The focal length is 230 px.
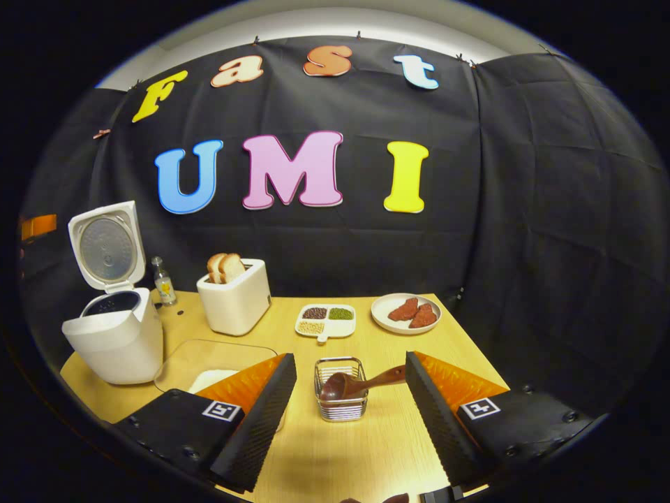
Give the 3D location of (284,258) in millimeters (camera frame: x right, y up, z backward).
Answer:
(-182, -29, -797)

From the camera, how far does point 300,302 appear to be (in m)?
0.679

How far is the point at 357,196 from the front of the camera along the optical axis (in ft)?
2.494

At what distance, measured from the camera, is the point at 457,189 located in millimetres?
785

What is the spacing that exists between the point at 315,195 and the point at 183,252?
58.9 centimetres

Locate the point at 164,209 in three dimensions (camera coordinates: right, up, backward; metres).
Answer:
(-0.689, 0.192, -0.694)

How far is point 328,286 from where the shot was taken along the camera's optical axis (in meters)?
0.831

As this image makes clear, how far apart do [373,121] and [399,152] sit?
0.167m

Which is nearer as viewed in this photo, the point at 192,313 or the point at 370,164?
the point at 192,313

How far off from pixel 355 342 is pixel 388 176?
62.4 centimetres

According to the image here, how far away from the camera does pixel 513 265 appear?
0.677m

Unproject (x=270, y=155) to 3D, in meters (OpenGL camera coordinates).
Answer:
(-0.230, 0.379, -0.700)

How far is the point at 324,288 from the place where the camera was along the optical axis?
0.832 meters

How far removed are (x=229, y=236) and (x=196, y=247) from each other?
16.0cm

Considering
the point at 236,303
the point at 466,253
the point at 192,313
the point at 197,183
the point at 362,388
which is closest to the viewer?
the point at 362,388

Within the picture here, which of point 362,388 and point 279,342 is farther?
point 279,342

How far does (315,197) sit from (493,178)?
2.476 ft

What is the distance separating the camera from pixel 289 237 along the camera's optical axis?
0.778 m

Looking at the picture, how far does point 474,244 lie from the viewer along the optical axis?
85.8cm

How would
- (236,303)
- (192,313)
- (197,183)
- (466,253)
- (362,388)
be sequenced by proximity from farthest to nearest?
(466,253), (197,183), (192,313), (236,303), (362,388)

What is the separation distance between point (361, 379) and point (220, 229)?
73.1 cm

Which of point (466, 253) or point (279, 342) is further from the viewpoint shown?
point (466, 253)

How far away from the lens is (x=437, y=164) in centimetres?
75.2
